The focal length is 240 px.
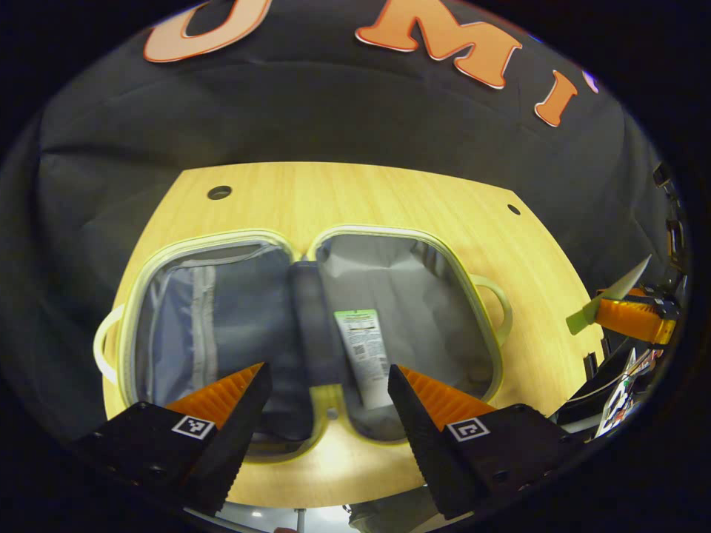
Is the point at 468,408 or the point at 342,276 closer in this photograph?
the point at 468,408

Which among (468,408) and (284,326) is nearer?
(468,408)

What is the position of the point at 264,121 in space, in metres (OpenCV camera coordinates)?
(-0.180, -0.348, 0.379)

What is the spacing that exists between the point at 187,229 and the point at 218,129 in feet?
0.858

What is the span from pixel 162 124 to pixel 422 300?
64.3 cm

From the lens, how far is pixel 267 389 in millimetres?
127

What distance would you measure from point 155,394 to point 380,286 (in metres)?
0.344

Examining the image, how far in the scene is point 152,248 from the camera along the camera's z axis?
11.59 inches

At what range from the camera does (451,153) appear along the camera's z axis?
0.551 meters

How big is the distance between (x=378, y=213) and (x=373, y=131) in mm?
229

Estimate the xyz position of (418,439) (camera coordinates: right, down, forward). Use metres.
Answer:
(0.031, 0.086, 0.076)

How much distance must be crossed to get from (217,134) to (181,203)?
0.620 ft

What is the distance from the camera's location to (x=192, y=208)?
36.8 cm

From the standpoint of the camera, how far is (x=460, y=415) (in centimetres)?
7.8

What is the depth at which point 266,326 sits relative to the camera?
0.242 meters

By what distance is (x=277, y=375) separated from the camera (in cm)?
21.2

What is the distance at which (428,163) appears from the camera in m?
0.581

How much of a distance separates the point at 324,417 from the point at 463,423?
0.513ft

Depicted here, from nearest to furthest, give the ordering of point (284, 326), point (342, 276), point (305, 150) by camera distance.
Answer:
1. point (284, 326)
2. point (342, 276)
3. point (305, 150)

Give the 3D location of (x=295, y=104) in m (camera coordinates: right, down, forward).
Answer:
(-0.108, -0.373, 0.359)

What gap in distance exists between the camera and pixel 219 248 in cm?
27.0

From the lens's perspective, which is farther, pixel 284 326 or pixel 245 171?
pixel 245 171

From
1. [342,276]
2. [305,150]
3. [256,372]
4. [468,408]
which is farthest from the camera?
[305,150]
